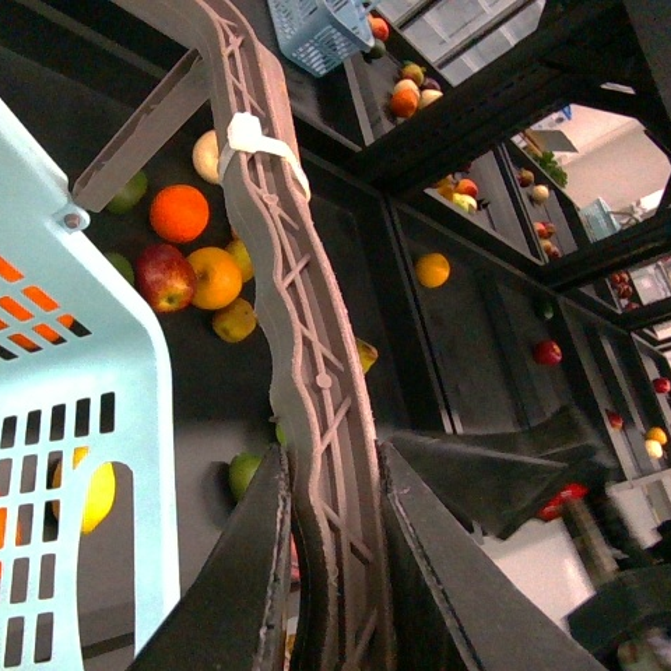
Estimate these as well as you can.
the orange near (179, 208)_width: 8 centimeters.
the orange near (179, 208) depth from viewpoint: 72 centimeters.
